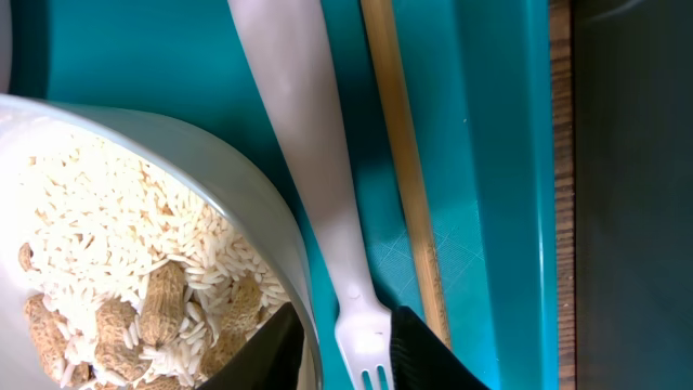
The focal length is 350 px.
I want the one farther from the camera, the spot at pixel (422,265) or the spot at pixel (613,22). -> the spot at pixel (422,265)
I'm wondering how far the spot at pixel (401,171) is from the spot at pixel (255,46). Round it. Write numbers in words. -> two inches
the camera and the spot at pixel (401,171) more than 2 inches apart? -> yes
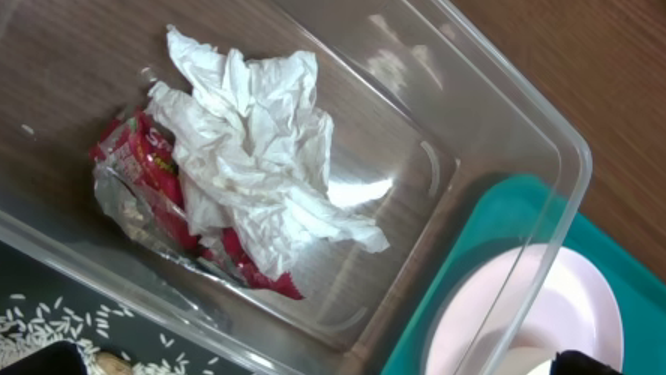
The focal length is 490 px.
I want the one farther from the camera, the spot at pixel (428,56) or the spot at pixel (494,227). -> the spot at pixel (494,227)
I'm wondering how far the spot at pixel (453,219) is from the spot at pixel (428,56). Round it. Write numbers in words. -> five inches
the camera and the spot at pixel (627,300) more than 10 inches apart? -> yes
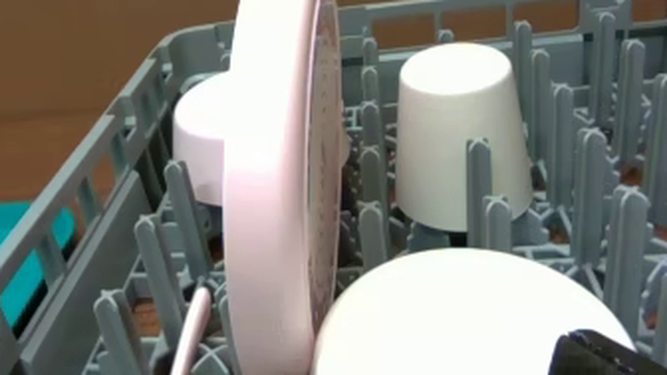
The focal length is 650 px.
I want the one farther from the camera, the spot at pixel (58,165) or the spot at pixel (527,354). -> the spot at pixel (58,165)
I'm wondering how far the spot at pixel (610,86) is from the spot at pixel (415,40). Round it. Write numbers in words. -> six inches
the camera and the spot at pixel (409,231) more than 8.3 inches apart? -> yes
